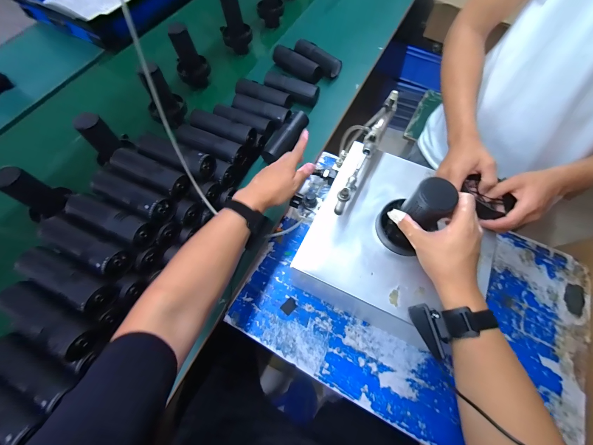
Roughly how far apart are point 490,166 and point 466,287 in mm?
231

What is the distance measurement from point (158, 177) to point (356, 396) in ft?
1.87

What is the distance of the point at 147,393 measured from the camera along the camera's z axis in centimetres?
27.6

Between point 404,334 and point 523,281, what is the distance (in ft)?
1.00

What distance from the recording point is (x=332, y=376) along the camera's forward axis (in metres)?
0.51

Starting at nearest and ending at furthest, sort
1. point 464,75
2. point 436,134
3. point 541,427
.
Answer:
1. point 541,427
2. point 464,75
3. point 436,134

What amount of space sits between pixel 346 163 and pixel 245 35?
68.4 cm

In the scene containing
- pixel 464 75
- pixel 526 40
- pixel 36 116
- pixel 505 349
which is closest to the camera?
pixel 505 349

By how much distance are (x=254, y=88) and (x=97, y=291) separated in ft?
2.11

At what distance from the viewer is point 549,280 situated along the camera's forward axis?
1.925 feet

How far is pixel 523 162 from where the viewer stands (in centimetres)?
49.2

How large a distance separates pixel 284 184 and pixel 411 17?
142.2 centimetres

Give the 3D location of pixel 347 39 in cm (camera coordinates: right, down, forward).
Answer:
(21.2, -77.1, 110.5)

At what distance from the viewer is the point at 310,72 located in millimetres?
816

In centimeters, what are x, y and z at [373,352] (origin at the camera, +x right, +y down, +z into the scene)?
(15.4, 26.0, 52.6)

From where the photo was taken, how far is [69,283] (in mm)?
423

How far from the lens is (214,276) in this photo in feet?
1.23

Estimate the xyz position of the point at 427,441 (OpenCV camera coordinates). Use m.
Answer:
(0.233, 0.391, 0.468)

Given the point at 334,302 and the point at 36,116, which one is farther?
the point at 36,116

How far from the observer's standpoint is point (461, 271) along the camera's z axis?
343mm

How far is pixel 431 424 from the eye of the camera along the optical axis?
0.48 metres

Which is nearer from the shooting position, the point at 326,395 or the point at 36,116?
the point at 36,116
